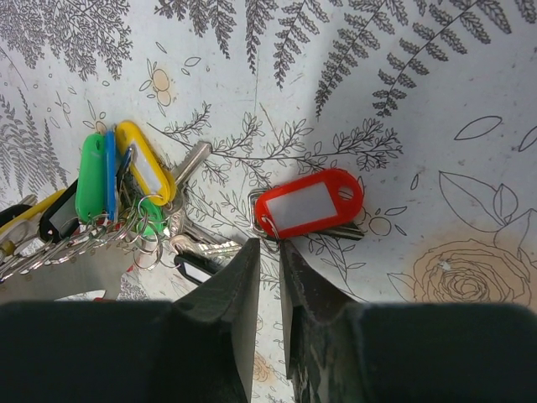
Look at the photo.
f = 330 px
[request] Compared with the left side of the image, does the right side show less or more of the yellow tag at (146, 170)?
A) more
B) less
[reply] B
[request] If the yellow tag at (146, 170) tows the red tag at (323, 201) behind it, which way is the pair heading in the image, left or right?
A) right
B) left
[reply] B
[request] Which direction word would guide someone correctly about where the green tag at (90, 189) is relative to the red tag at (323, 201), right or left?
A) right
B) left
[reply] B
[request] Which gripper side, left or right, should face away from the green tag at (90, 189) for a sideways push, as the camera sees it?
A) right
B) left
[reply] A
